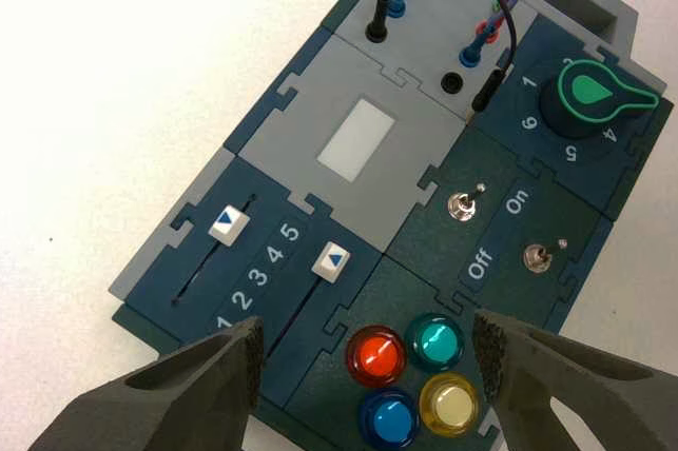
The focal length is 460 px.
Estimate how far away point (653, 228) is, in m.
0.380
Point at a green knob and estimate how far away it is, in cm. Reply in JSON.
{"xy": [586, 97], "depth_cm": 26.9}
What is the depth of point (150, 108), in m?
0.347
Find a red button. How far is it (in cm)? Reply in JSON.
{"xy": [374, 352], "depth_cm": 23.7}
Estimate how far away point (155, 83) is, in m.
0.351
